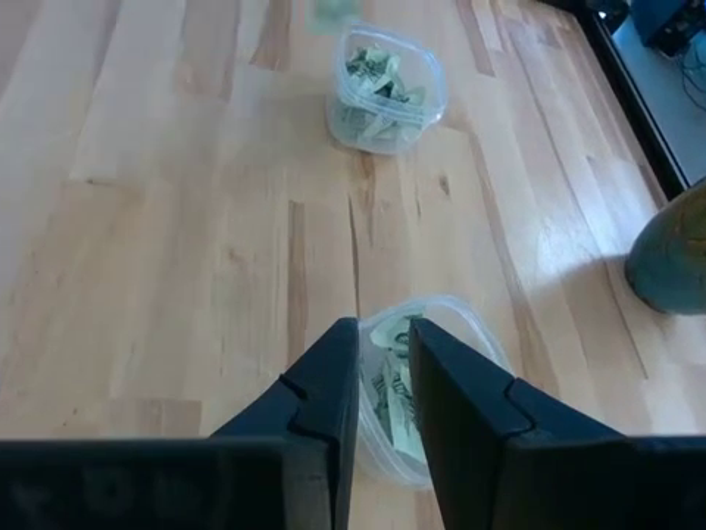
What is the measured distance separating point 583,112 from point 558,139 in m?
0.080

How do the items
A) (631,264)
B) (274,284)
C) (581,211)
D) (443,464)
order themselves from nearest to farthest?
(443,464) < (274,284) < (631,264) < (581,211)

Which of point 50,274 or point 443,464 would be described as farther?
point 50,274

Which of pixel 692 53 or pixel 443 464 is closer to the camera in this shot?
pixel 443 464

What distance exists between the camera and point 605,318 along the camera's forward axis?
368mm

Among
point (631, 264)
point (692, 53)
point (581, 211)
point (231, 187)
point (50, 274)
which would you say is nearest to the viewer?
point (50, 274)

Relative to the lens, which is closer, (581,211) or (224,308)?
(224,308)

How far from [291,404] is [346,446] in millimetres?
15

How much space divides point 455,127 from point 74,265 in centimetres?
32.1

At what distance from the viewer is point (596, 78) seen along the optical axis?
1.911 ft

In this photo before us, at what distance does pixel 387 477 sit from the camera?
0.247m

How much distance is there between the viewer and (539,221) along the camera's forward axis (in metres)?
0.401

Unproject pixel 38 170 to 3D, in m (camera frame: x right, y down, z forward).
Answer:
(-0.176, -0.053, 0.265)

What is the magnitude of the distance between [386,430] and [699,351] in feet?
1.039

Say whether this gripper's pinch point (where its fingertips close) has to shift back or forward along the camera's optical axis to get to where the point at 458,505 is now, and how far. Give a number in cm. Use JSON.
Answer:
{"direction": "back", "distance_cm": 3.2}

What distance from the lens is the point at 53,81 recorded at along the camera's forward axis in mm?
298

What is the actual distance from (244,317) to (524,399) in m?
0.214

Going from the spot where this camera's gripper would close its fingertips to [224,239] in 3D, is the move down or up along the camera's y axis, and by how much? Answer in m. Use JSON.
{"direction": "up", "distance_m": 0.033}

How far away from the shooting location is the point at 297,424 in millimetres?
62

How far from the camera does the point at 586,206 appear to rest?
0.436m

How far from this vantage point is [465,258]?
34.8cm

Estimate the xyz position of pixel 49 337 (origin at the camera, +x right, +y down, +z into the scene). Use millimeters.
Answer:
(-143, 34, 224)

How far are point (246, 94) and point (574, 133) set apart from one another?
0.339 metres

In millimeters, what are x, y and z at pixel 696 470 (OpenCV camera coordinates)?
(26, 16, 37)

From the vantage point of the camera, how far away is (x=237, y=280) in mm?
275

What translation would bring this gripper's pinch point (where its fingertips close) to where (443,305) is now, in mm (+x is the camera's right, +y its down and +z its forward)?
(37, 3, 140)

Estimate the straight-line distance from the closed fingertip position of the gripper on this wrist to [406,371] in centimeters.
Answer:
12.1
